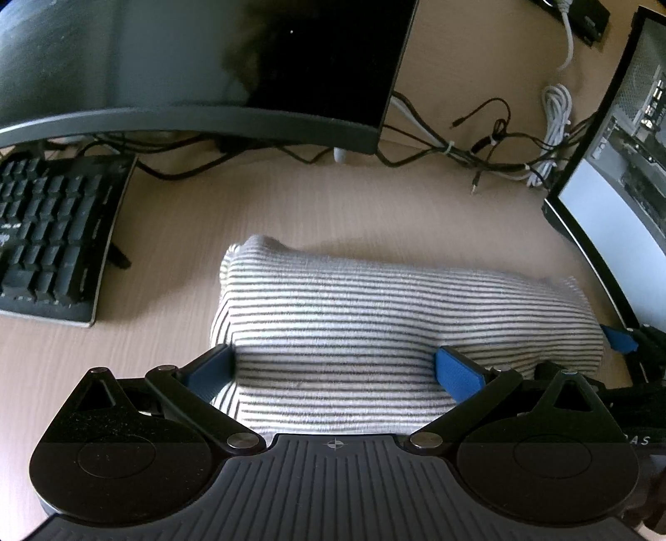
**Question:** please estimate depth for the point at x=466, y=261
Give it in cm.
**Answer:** The point at x=466, y=261 sits about 28.3 cm away.

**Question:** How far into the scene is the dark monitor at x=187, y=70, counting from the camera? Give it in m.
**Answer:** Its depth is about 0.137 m.

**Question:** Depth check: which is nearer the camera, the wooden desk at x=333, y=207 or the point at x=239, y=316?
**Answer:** It looks like the point at x=239, y=316 is nearer.

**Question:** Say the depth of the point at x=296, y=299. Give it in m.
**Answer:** 0.145 m or so.

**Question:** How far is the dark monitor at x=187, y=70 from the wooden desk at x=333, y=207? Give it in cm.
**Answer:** The distance is about 17.9 cm.

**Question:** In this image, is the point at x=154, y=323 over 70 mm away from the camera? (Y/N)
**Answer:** Y

